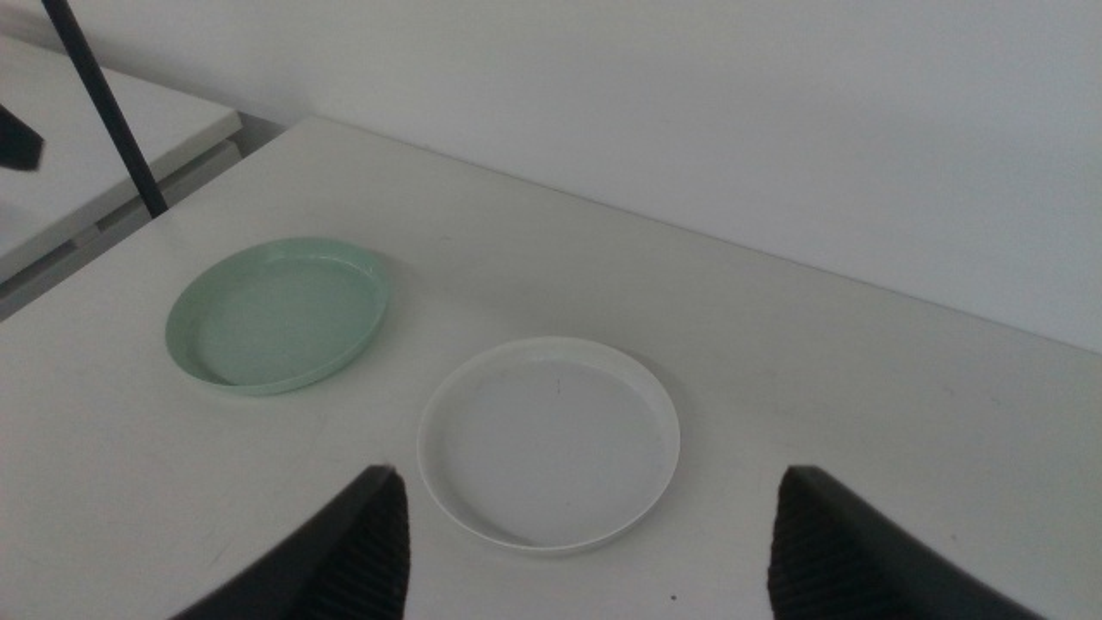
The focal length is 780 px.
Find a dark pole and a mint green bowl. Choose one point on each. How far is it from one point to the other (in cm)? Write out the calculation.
Dark pole: pixel (116, 128), depth: about 73.6 cm
Mint green bowl: pixel (278, 316), depth: about 67.8 cm
Difference across the image: about 24.6 cm
Depth difference = 73.6 - 67.8 = 5.8 cm
Distance = sqrt(difference across the image^2 + depth difference^2) = sqrt(24.6^2 + 5.8^2) = 25.3 cm
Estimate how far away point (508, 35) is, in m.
0.712
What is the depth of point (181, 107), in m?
0.967
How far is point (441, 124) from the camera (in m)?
0.833
